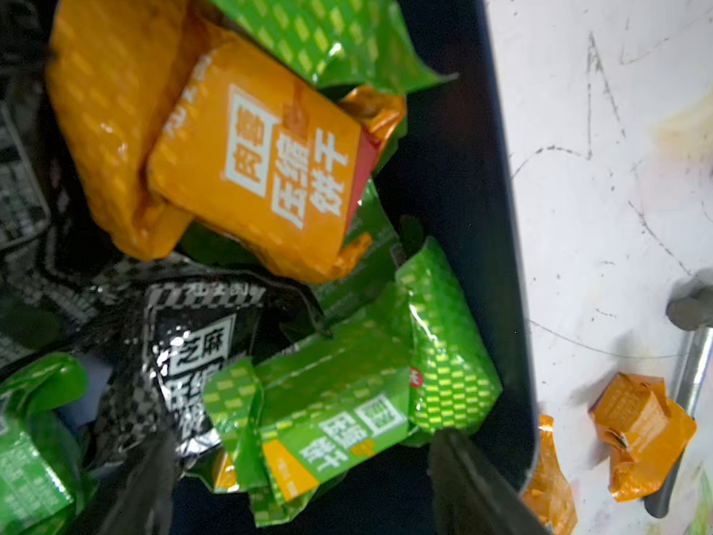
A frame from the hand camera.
Query: Tell me the gap between the fingertips and the hammer. [inches] Tell me briefly.
Result: Around 10.4 inches, I'd say.
Query: What's the along-axis gap between the gripper tips and the orange packet at pixel (x=647, y=427) in inches? Tell me briefly.
Result: Approx. 3.8 inches.
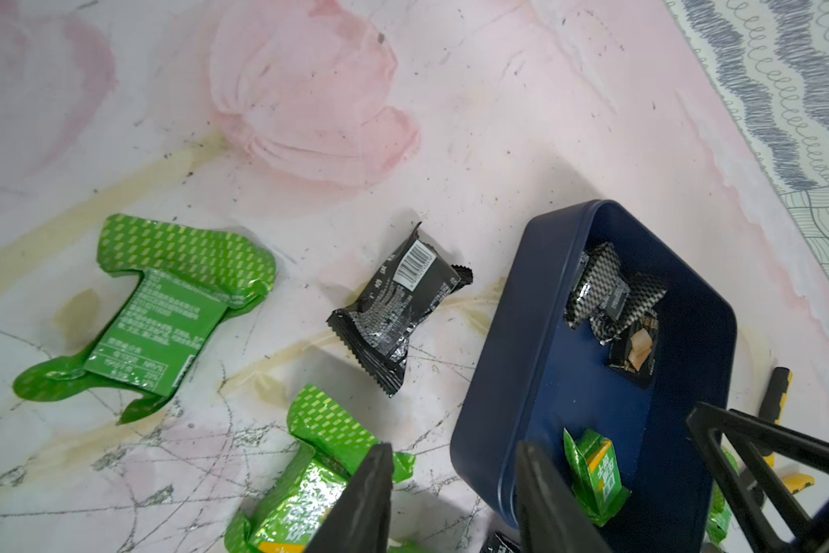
Query: Tell me the gap between the fingertips and the green cookie packet at pixel (x=266, y=545). [inches] Tell me briefly.
Result: Around 4.9 inches, I'd say.
Query: What's the along-axis gap between the gripper tips and the black packet at pixel (x=416, y=278) in inches? Tell me briefly.
Result: Approx. 4.0 inches.
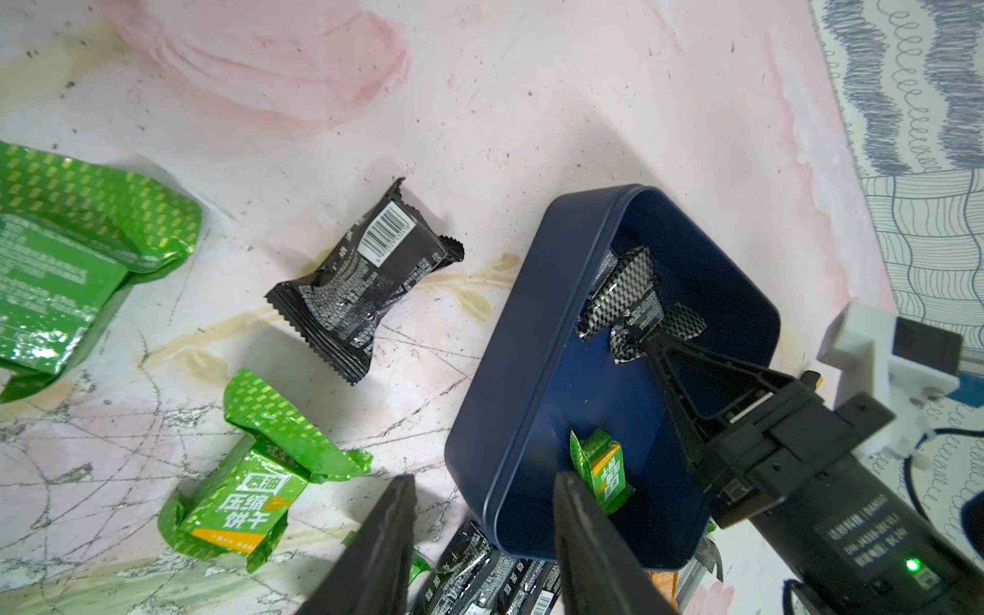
Query: Tell me the gap between the fingertips and the green cookie packet at pixel (x=97, y=231). [inches] Tell me briefly.
Result: Around 6.3 inches, I'd say.
Query: What's the along-axis gap between the gripper tips and the black cookie packet at pixel (x=333, y=304) in inches? Tell me briefly.
Result: Approx. 2.6 inches.
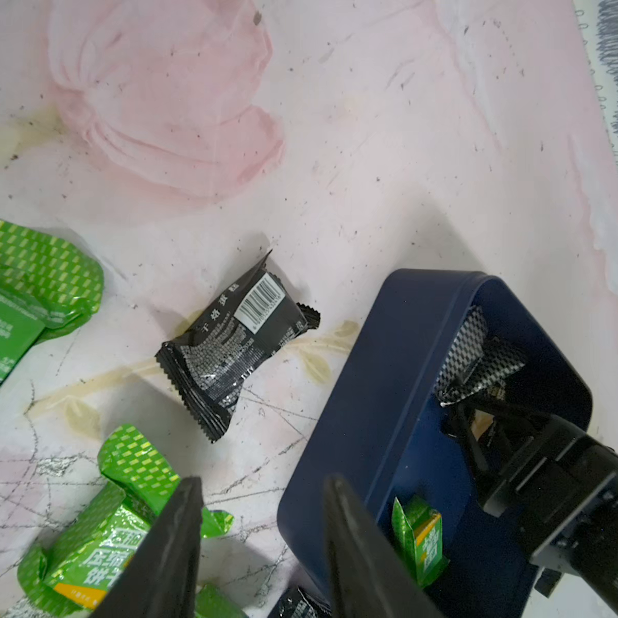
Query: Tell me the gap between the fingertips and the green cookie packet at pixel (x=69, y=576). [inches] Tell me briefly.
Result: Around 4.3 inches, I'd say.
Query: What's the along-axis gap between the gripper tips and the black cookie packet at pixel (x=254, y=318) in inches? Tell me briefly.
Result: Approx. 3.1 inches.
